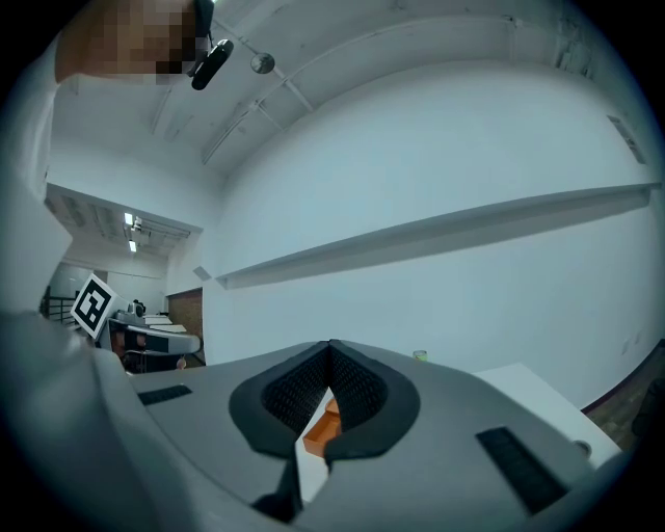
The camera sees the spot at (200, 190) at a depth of one hundred seventy centimetres.
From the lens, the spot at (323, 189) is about one hundred three centimetres away.
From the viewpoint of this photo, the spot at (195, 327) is two hundred forty-three centimetres away.
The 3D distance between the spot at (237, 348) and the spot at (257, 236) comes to one hundred thirty-three centimetres.
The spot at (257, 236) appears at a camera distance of one hundred thirty-four centimetres.
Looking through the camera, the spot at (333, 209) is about ninety-six centimetres away.
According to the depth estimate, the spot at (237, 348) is one hundred fifty-six centimetres from the camera.
